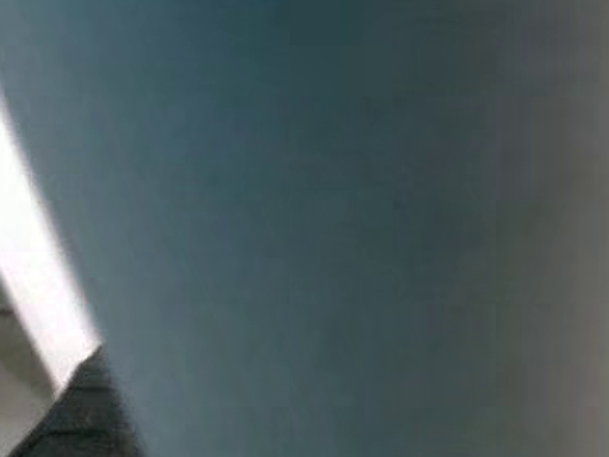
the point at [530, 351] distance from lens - 2.1 inches
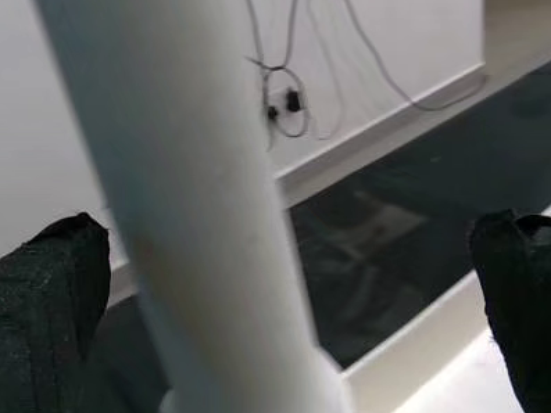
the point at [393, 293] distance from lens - 10.6 inches
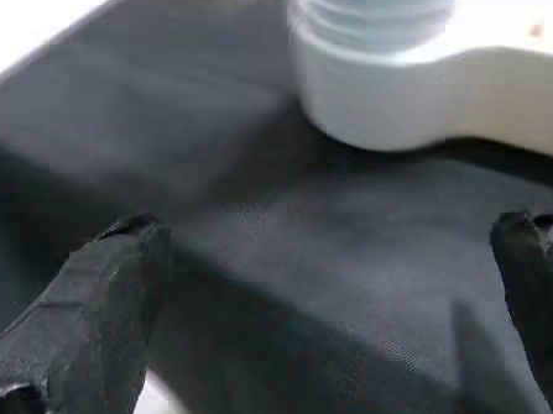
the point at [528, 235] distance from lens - 3.4 inches
